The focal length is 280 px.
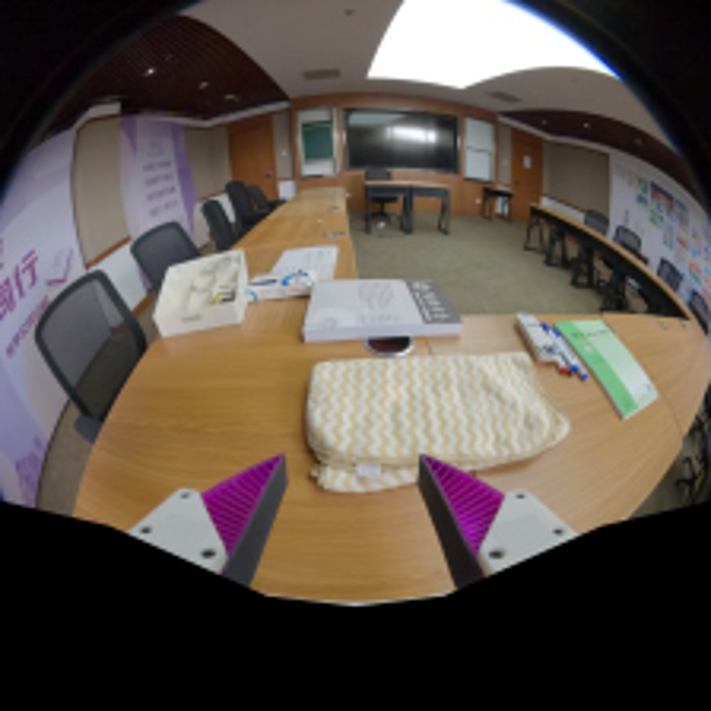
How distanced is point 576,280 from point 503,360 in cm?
339.0

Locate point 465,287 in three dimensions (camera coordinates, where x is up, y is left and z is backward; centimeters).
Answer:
(60.9, -98.9, -233.8)

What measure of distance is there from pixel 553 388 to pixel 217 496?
47.0cm

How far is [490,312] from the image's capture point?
1992 mm

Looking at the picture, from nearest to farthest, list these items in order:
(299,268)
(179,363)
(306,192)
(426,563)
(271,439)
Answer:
(426,563) < (271,439) < (179,363) < (299,268) < (306,192)

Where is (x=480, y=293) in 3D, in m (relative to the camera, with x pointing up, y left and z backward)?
(0.538, -1.105, -2.246)

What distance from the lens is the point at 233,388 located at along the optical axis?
0.402m

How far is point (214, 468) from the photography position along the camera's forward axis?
0.293m

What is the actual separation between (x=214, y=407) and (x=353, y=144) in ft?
18.300

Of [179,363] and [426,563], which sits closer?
[426,563]

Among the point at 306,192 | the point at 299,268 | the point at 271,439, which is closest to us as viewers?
the point at 271,439

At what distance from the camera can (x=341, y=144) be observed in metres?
4.170

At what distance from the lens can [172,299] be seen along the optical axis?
1.805ft

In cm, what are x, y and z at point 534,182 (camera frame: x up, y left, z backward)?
(421.9, -439.1, -468.2)

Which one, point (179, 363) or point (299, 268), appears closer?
point (179, 363)

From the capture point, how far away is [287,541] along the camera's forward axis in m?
0.227

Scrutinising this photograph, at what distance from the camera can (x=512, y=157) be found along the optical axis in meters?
4.305

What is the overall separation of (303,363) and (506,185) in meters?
6.853

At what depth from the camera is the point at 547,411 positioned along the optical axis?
297 millimetres

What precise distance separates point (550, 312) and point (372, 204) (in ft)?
12.702

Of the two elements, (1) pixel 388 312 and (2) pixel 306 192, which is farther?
(2) pixel 306 192

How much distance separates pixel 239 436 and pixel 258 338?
0.225 metres

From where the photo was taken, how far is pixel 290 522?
0.245 meters
